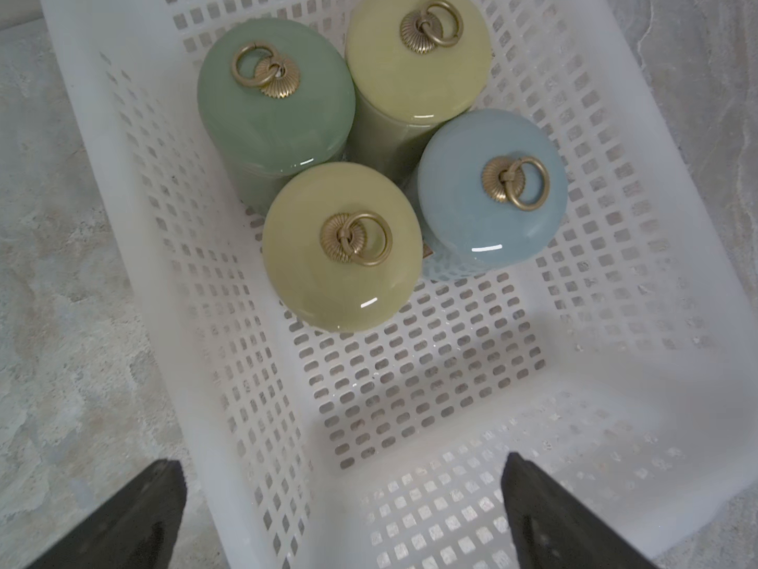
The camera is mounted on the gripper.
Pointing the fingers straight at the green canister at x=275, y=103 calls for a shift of 0.034m left and 0.080m up.
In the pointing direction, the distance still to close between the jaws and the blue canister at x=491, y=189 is 0.108m.
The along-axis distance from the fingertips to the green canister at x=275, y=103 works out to 0.123m.
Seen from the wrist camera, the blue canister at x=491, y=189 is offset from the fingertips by 0.072m right.
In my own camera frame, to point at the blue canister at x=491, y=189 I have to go up.
